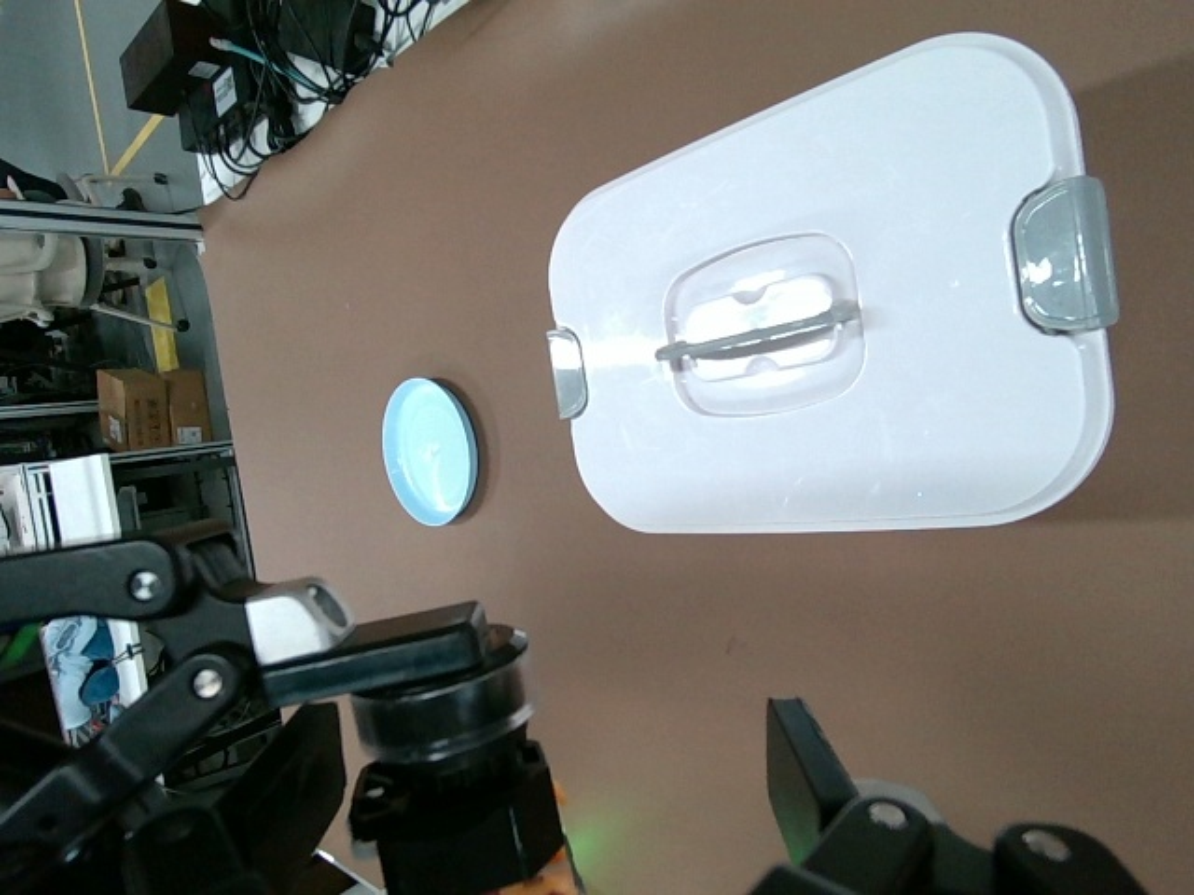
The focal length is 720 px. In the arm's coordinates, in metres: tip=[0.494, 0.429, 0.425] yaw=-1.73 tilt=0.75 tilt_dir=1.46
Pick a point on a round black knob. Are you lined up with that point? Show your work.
Round black knob: pixel (444, 716)
Going straight down, the gripper lands at: (947, 505)
Offset right in the picture ≈ -0.082 m
Offset up in the picture ≈ -0.040 m
Picture right, in the arm's axes = (cos(yaw), sin(yaw)) = (cos(-1.73), sin(-1.73)) = (-0.159, -0.987)
Picture up, in the arm's axes = (-sin(yaw), cos(yaw)) = (0.987, -0.159)
Move = offset right × picture right + offset up × picture up = -0.082 × (-0.159, -0.987) + (-0.040) × (0.987, -0.159) = (-0.026, 0.087) m
Goal = tip + move = (0.494, 0.429) + (-0.026, 0.087) = (0.468, 0.516) m
Distance to move = √((-0.026)² + 0.087²) = 0.091 m
Lined up (within 0.02 m)? 0.091 ≥ 0.02, so no
